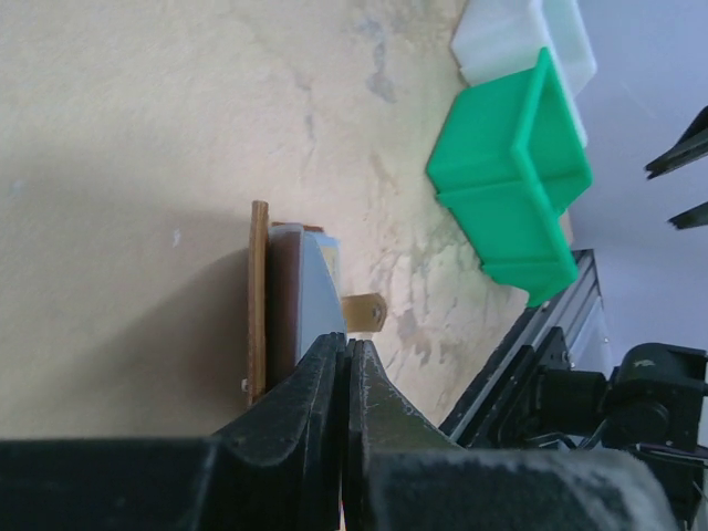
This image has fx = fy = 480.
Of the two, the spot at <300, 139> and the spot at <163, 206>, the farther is the spot at <300, 139>.
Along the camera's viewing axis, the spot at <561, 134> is 405 mm out.
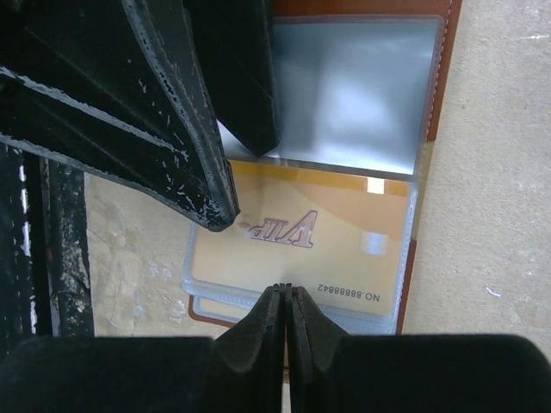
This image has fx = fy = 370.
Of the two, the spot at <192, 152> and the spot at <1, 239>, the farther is the spot at <1, 239>.
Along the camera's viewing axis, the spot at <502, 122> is 149 mm out.
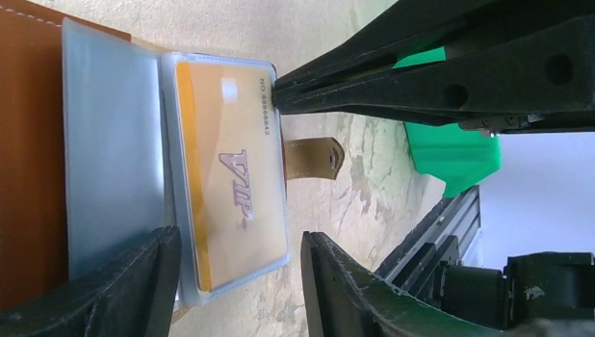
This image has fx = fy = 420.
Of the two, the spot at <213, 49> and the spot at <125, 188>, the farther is the spot at <213, 49>.
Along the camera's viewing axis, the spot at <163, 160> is 140 mm out.
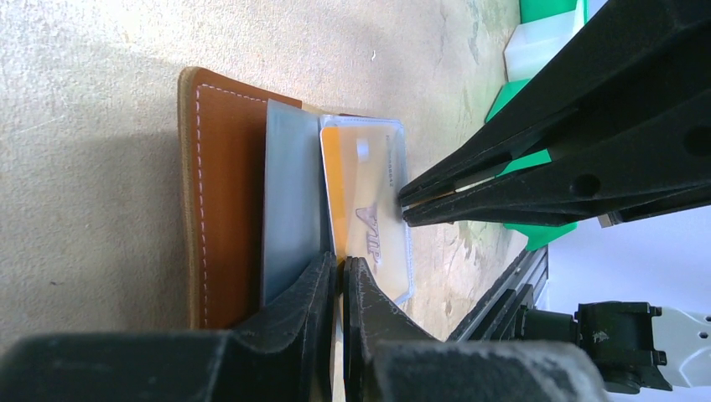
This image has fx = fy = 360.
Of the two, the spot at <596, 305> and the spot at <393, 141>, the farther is the spot at <596, 305>.
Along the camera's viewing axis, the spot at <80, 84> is 89 mm out.
